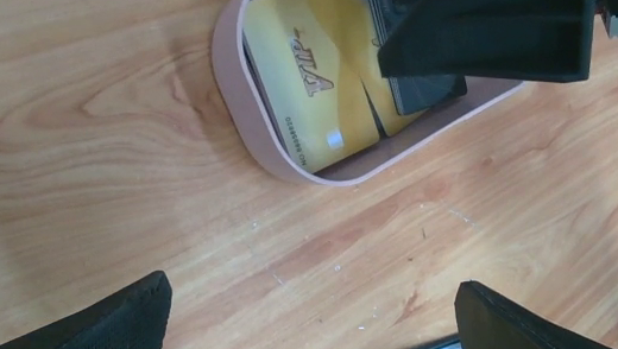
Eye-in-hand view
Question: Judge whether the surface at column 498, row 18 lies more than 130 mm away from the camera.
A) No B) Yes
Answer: B

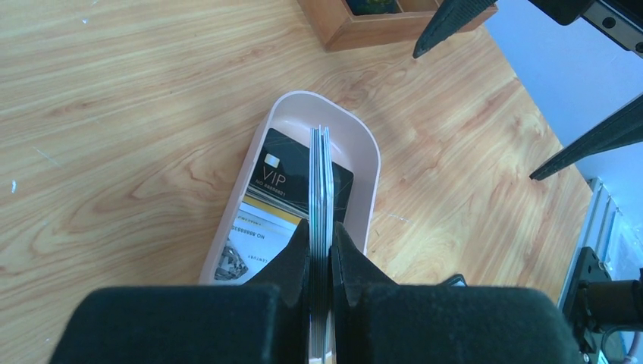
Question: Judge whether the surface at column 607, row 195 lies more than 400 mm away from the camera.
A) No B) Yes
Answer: B

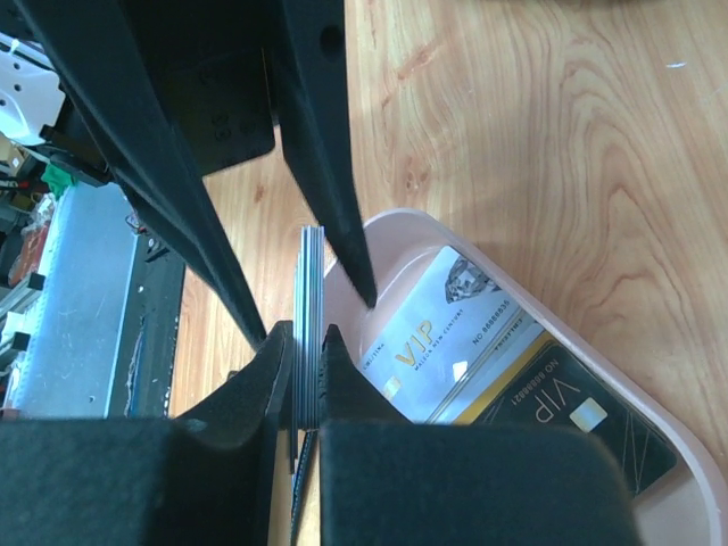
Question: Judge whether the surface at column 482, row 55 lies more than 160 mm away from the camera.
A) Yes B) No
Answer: A

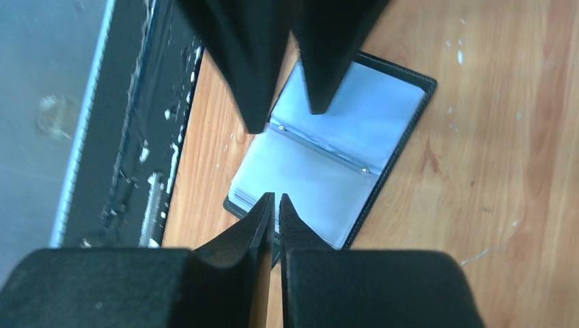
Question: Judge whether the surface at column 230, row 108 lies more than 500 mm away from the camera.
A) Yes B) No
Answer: B

